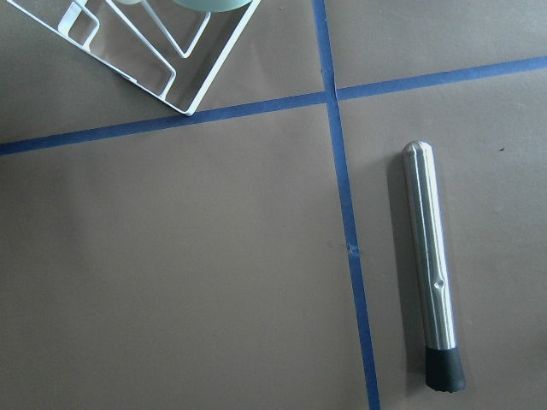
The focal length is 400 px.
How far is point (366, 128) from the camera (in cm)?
33.9
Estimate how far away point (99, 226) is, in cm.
35.4
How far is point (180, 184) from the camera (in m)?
0.349
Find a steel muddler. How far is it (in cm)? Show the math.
Pixel: (432, 273)
Edge pixels: (411, 141), (446, 391)
Size in pixels = √((446 - 411)² + (391 - 141)²) = 252 px
Actual size ≈ 20.9 cm
Depth = focal length × actual size / size in pixels = 400 × 20.9 / 252 = 33.2 cm
